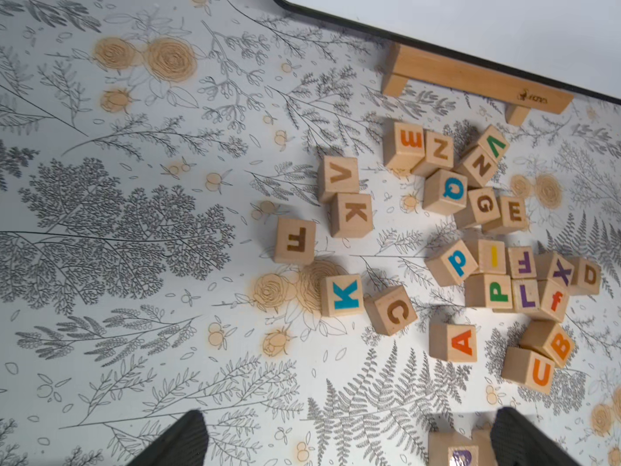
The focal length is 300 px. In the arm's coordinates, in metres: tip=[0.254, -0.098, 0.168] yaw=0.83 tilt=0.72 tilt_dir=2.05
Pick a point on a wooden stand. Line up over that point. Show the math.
Wooden stand: pixel (410, 62)
Spot straight below the gripper: (292, 359)
Error right in the picture ≈ 0.087 m
Error up in the picture ≈ 0.231 m
Picture right, in the arm's axes = (cos(yaw), sin(yaw)) = (cos(0.83), sin(0.83)) = (0.675, 0.738)
Picture up, in the arm's axes = (-sin(yaw), cos(yaw)) = (-0.738, 0.675)
Move = error right × picture right + error up × picture up = 0.087 × (0.675, 0.738) + 0.231 × (-0.738, 0.675) = (-0.112, 0.220) m
Goal = tip + move = (0.254, -0.098) + (-0.112, 0.220) = (0.142, 0.122) m
Distance to move = √((-0.112)² + 0.220²) = 0.247 m
Lined up to begin with (within 0.02 m)? 0.247 ≥ 0.02, so no
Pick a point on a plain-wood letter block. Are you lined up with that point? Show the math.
Plain-wood letter block: pixel (296, 232)
Spot straight below the gripper: (292, 359)
Error right in the picture ≈ -0.003 m
Error up in the picture ≈ 0.091 m
Picture right, in the arm's axes = (cos(yaw), sin(yaw)) = (cos(0.83), sin(0.83)) = (0.675, 0.738)
Picture up, in the arm's axes = (-sin(yaw), cos(yaw)) = (-0.738, 0.675)
Move = error right × picture right + error up × picture up = -0.003 × (0.675, 0.738) + 0.091 × (-0.738, 0.675) = (-0.069, 0.059) m
Goal = tip + move = (0.254, -0.098) + (-0.069, 0.059) = (0.185, -0.039) m
Distance to move = √((-0.069)² + 0.059²) = 0.091 m
Lined up (within 0.02 m)? 0.091 ≥ 0.02, so no
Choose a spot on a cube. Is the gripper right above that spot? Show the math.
Cube: pixel (445, 184)
Spot straight below the gripper: (292, 359)
Error right in the picture ≈ 0.132 m
Error up in the picture ≈ 0.143 m
Picture right, in the arm's axes = (cos(yaw), sin(yaw)) = (cos(0.83), sin(0.83)) = (0.675, 0.738)
Picture up, in the arm's axes = (-sin(yaw), cos(yaw)) = (-0.738, 0.675)
Move = error right × picture right + error up × picture up = 0.132 × (0.675, 0.738) + 0.143 × (-0.738, 0.675) = (-0.016, 0.194) m
Goal = tip + move = (0.254, -0.098) + (-0.016, 0.194) = (0.238, 0.096) m
Distance to move = √((-0.016)² + 0.194²) = 0.195 m
Lined up (within 0.02 m)? 0.195 ≥ 0.02, so no
